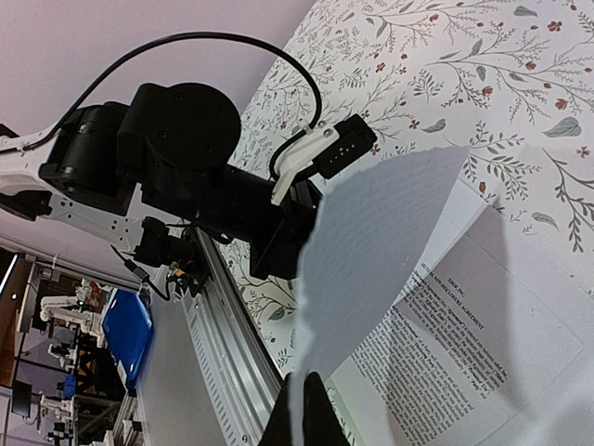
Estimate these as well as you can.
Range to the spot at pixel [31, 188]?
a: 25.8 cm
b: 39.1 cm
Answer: a: 25.8 cm
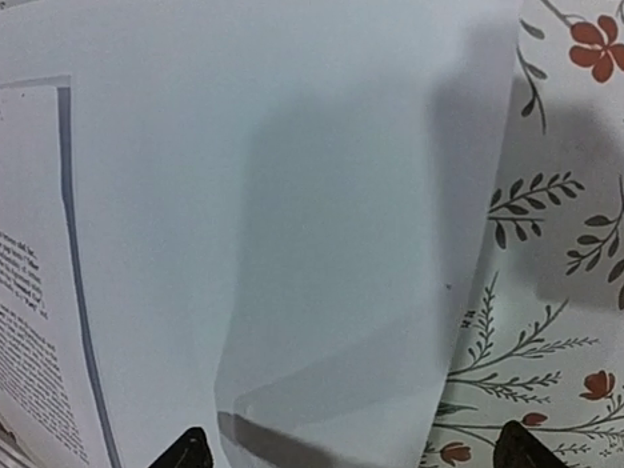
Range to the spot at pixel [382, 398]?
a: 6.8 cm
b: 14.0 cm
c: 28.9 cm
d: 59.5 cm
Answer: b: 14.0 cm
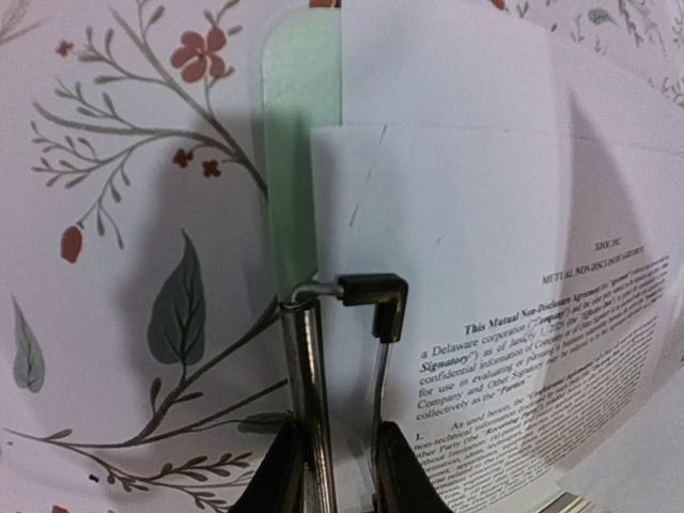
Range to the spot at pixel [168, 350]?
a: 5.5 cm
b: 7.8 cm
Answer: b: 7.8 cm
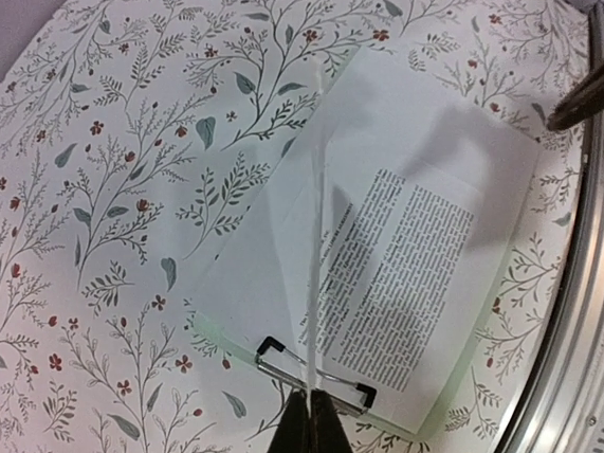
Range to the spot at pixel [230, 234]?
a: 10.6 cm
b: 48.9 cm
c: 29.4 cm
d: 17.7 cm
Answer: c: 29.4 cm
